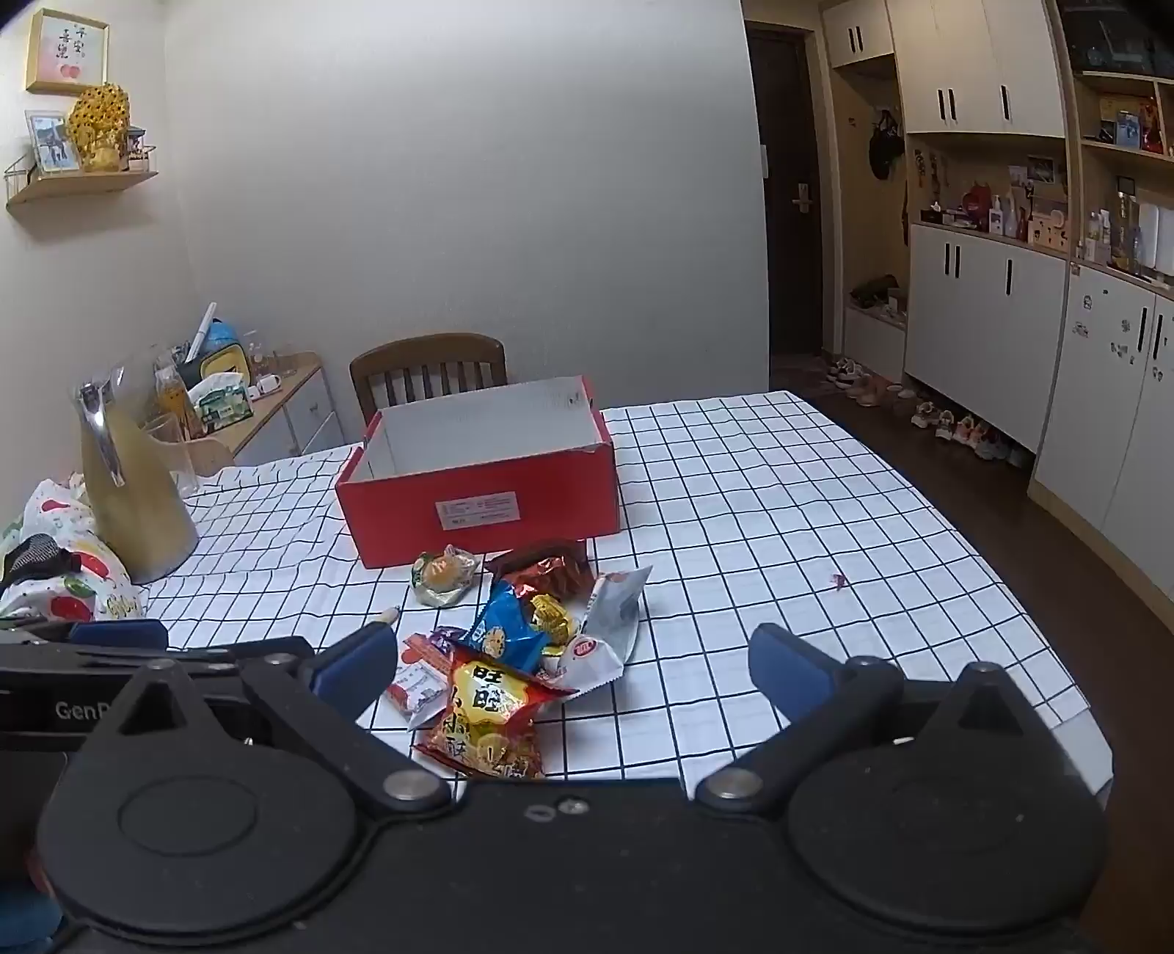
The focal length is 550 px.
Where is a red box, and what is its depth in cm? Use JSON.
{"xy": [495, 468], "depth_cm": 50.6}
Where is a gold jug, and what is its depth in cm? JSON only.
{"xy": [144, 521], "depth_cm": 55.4}
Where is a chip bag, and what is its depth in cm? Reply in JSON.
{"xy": [483, 733], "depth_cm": 31.1}
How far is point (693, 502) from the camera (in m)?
0.599
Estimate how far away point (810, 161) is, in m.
2.522
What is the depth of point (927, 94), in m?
1.516
